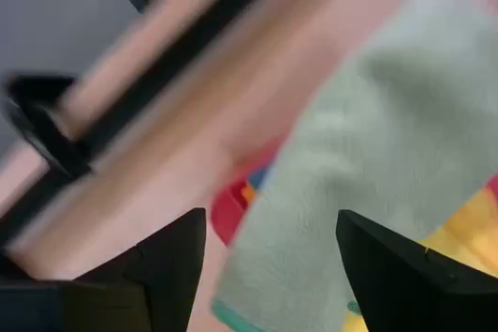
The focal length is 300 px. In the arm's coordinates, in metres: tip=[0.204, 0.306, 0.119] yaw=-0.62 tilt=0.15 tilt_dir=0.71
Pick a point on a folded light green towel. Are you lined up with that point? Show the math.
Folded light green towel: pixel (388, 141)
Going straight down, the gripper lands at: (258, 162)
Error right in the image ≈ 0.088 m
Error up in the image ≈ 0.019 m
Image right, in the arm's axes = (cos(yaw), sin(yaw)) = (cos(-0.62), sin(-0.62)) = (0.814, -0.581)
Image up, in the arm's axes = (-sin(yaw), cos(yaw)) = (0.581, 0.814)
Move = error right × image right + error up × image up = 0.088 × (0.814, -0.581) + 0.019 × (0.581, 0.814) = (0.083, -0.036) m
Goal = tip + move = (0.204, 0.306) + (0.083, -0.036) = (0.287, 0.270) m
Distance to move = √(0.083² + (-0.036)²) = 0.090 m
Lined up (within 0.02 m)? 0.090 ≥ 0.02, so no
